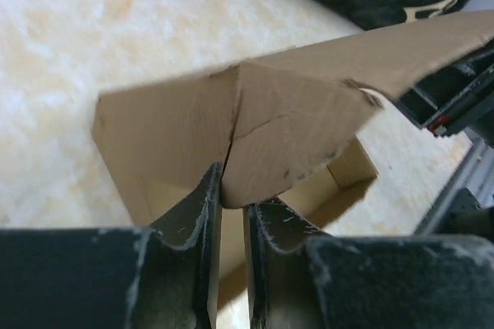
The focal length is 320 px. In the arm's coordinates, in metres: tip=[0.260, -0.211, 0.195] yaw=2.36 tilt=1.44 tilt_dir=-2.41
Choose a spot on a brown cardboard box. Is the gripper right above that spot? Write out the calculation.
Brown cardboard box: at (273, 116)
Spot straight below the gripper: (155, 248)
Offset right in the image ≈ -0.008 m, ignoring height (the point only appears right of the landing spot because of the viewpoint)
Offset up in the image ≈ -0.001 m
Image right, in the arm's axes = (cos(yaw), sin(yaw)) = (cos(2.36), sin(2.36)) = (-0.710, 0.704)
Image up, in the arm's axes = (-sin(yaw), cos(yaw)) = (-0.704, -0.710)
Move = offset right · image right + offset up · image up = -0.008 · (-0.710, 0.704) + (-0.001) · (-0.704, -0.710) = (0.006, -0.005) m
Goal = tip + move = (0.260, -0.211) + (0.006, -0.005) = (0.266, -0.216) m
Distance to move = √(0.006² + (-0.005)²) = 0.008 m
Lined up (within 0.02 m)? 0.008 < 0.02, so yes
